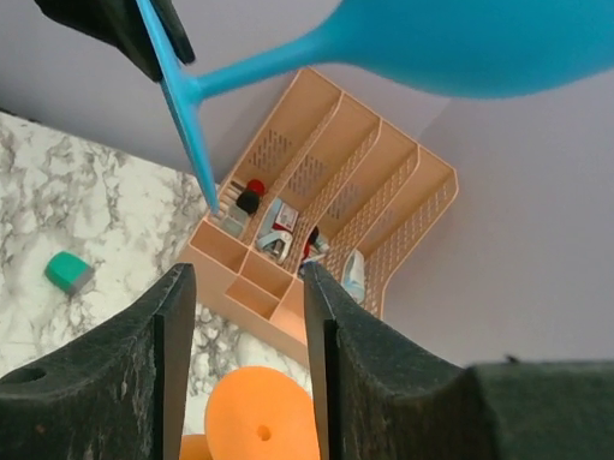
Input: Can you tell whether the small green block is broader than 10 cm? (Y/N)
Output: N
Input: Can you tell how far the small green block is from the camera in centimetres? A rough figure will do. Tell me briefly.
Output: Its depth is about 67 cm.
